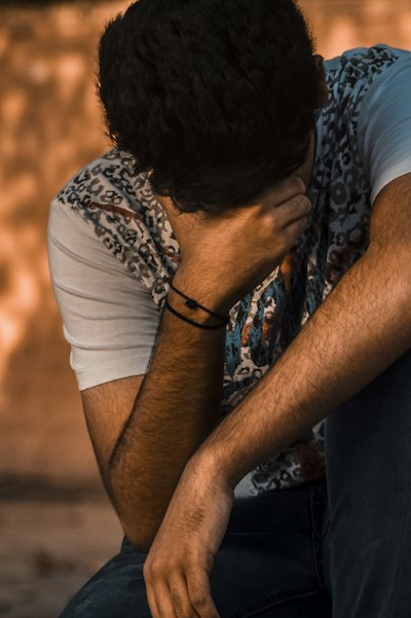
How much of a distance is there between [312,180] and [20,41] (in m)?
16.4

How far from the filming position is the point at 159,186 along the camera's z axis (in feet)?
17.0

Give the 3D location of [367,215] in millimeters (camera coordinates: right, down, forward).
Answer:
(218, -126, 5637)

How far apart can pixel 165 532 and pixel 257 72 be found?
589 mm

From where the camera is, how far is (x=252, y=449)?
17.1 ft

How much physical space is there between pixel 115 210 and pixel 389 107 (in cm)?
39

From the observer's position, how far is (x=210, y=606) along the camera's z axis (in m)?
5.03

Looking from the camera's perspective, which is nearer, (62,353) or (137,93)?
(137,93)

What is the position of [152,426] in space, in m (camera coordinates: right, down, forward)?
(-0.07, 0.15, 5.38)

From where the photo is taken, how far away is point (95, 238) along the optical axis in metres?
5.62

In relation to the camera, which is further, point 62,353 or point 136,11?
point 62,353

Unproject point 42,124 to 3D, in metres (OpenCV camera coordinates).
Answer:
(-0.85, -0.96, 21.76)

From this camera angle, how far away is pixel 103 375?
223 inches

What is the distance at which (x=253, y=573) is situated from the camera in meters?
5.48

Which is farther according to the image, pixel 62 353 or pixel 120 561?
pixel 62 353

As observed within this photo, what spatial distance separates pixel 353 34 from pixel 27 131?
2.65m

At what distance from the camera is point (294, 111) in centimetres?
509

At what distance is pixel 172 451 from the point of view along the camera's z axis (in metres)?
5.39

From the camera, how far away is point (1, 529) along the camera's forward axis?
18440mm

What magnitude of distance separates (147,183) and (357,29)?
46.8ft

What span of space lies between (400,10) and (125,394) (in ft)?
45.9
